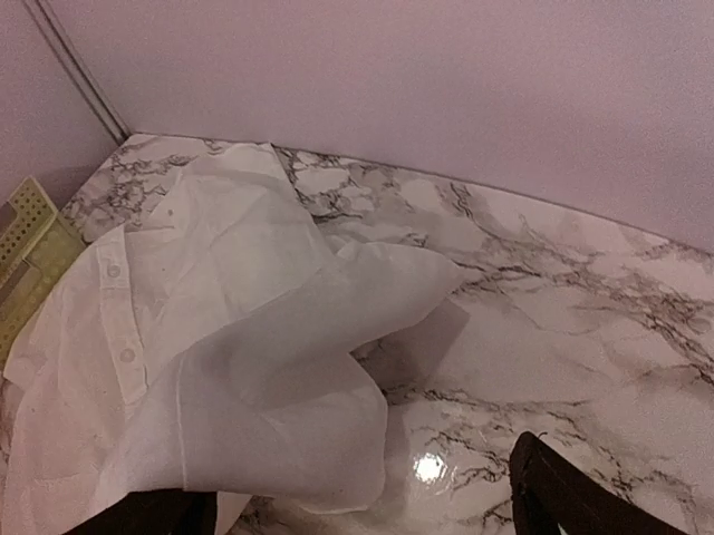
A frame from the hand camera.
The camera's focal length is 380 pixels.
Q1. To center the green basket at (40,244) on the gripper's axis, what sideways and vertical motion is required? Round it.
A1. 34 cm to the left, 2 cm down

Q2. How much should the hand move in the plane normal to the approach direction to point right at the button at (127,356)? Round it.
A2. 21 cm to the left, 11 cm down

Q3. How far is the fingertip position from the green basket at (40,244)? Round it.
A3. approximately 42 cm

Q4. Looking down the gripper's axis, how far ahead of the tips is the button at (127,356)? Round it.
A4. approximately 17 cm

